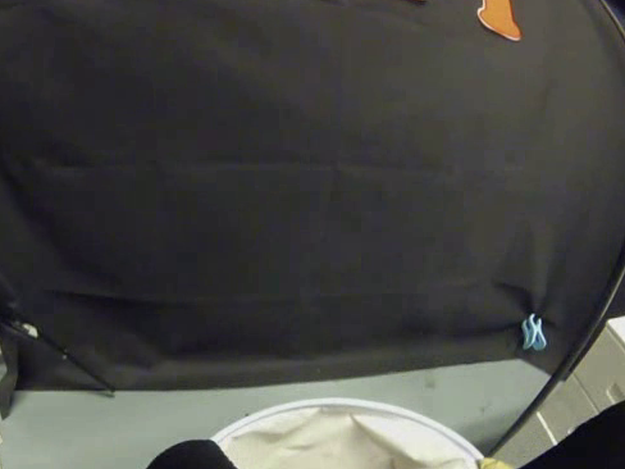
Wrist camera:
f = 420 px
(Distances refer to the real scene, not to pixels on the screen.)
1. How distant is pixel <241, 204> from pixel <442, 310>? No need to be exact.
About 57 cm.
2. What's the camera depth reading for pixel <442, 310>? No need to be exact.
98 cm or so.
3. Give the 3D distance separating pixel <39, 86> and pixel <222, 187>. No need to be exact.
~39 cm
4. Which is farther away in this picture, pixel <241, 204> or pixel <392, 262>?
Pixel <392, 262> sits farther back.
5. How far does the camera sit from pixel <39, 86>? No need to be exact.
Around 54 cm.
